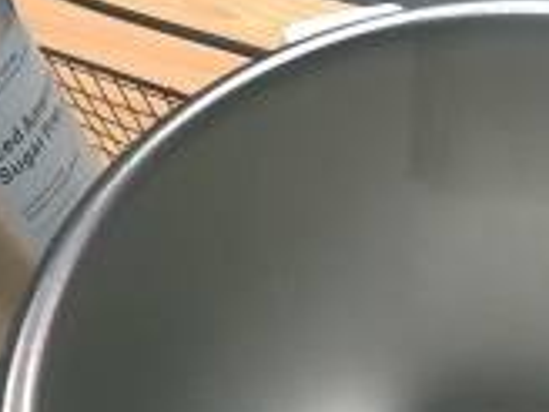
The estimated depth of the paper label at column 25, row 142 from the camera is 21.2 cm.
The point at column 68, row 31 appears at a camera distance of 49.9 cm.
The camera is separated from the point at column 102, row 145 by 40.1 cm.
Along the camera's viewing axis, the point at column 5, row 175 is 21.0 cm out.
In this photo, of the point at column 105, row 128 and the point at column 55, row 41, the one closer to the camera is the point at column 105, row 128.
